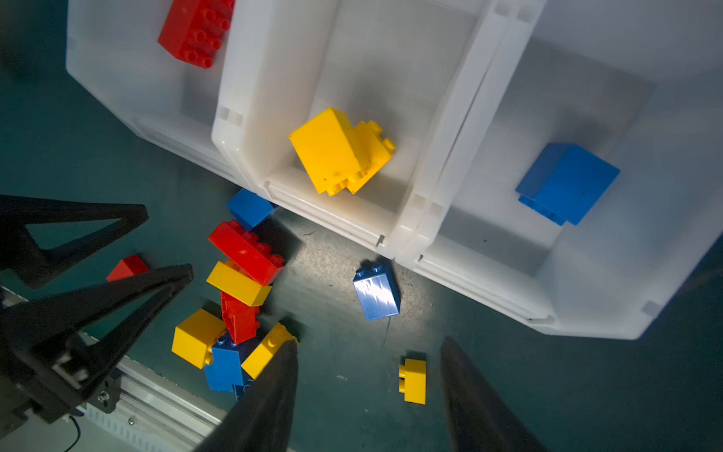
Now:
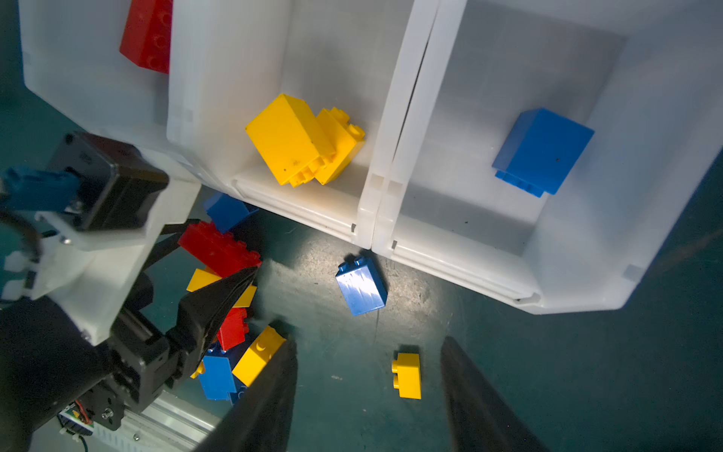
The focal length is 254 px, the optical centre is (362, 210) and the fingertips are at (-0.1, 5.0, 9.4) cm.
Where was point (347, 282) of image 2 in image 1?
[363, 288]
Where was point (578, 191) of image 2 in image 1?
[599, 225]
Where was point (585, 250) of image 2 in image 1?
[604, 281]
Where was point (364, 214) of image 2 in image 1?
[404, 231]
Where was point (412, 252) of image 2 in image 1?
[436, 266]
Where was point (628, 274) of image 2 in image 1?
[646, 309]
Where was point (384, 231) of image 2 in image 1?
[417, 247]
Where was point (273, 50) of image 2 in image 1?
[315, 59]
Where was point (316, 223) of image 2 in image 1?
[342, 229]
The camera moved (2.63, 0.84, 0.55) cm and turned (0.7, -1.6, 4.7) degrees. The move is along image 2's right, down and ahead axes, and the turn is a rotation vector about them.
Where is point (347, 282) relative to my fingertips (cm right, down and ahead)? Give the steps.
Match in image 1: (363, 288)
Lens distortion: small
With the camera's turn undone = (363, 288) rotated by (-0.7, 1.6, -4.7) degrees = (377, 291)
Shift in x = 377 - 347 = 30 px
Pixels from centre = 377 - 362 = 15 px
Depth = (focal length × move right - pixels from centre × move ahead) / shift = (254 × 2.63 - 15 × 0.55) / 30 = (668.02 - 8.25) / 30 = 659.77 / 30 = 22.0 cm
Right of the camera ≈ -1.3 cm
Down from the camera ≈ 5.9 cm
Offset = (right, down, depth) - fingertips = (-1.3, 5.9, 22.0) - (-0.1, 5.0, 9.4) = (-1.2, 0.9, 12.6) cm
Between the fingers? no
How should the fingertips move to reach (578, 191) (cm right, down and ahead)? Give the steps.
Match in image 1: (599, 225)
Lens distortion: small
With the camera's turn undone = (599, 225) rotated by (-0.7, 1.6, -4.7) degrees = (613, 208)
Shift in x = 613 - 578 = 35 px
Pixels from centre = 613 - 362 = 251 px
Depth = (focal length × move right - pixels from centre × move ahead) / shift = (254 × 2.63 - 251 × 0.55) / 35 = (668.02 - 138.05) / 35 = 529.97 / 35 = 15.1 cm
Right of the camera = (x - centre x) × depth / focal length = (578 - 362) × 15.1 / 254 = 12.8 cm
Down from the camera = (y - centre y) × depth / focal length = (191 - 210) × 15.1 / 254 = -1.1 cm
Offset = (right, down, depth) - fingertips = (12.8, -1.1, 15.1) - (-0.1, 5.0, 9.4) = (12.9, -6.1, 5.7) cm
Between the fingers? no
